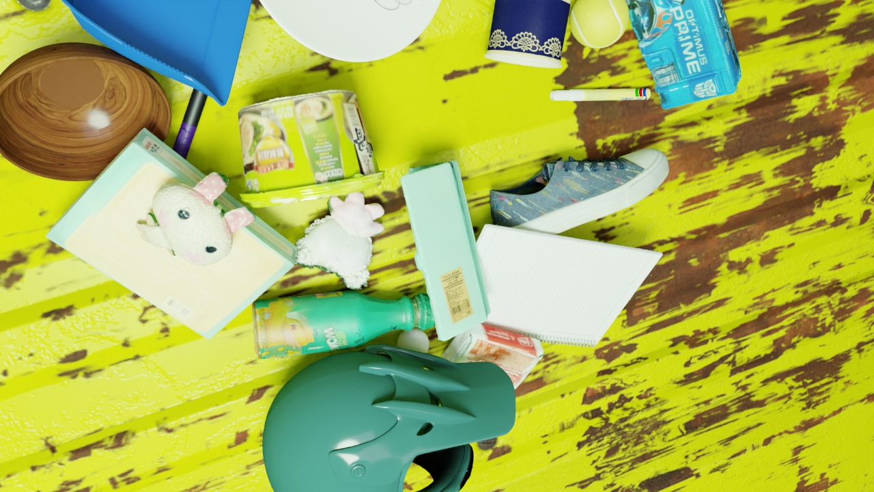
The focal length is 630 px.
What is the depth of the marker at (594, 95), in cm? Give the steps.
Edge pixels: (550, 95), (651, 93)
True size parallel to the image plane ≈ 12.4 cm
Size in the image = √((651 − 550)² + (95 − 93)²) = 101 px
Distance = focal length × true size / size in the image = 630 × 12.4 / 101 = 77.3 cm
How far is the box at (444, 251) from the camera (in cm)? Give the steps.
Edge pixels: (428, 165), (461, 333)
True size parallel to the image plane ≈ 19.0 cm
Size in the image = √((461 − 428)² + (333 − 165)²) = 171 px
Distance = focal length × true size / size in the image = 630 × 19.0 / 171 = 70.0 cm
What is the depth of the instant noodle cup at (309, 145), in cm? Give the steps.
Edge pixels: (243, 164), (367, 130)
True size parallel to the image plane ≈ 12.9 cm
Size in the image = √((367 − 243)² + (164 − 130)²) = 129 px
Distance = focal length × true size / size in the image = 630 × 12.9 / 129 = 63.0 cm
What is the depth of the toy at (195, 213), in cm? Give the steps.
Edge pixels: (219, 173), (162, 248)
True size parallel to the image plane ≈ 8.8 cm
Size in the image = √((219 − 162)² + (248 − 173)²) = 94 px
Distance = focal length × true size / size in the image = 630 × 8.8 / 94 = 59.0 cm
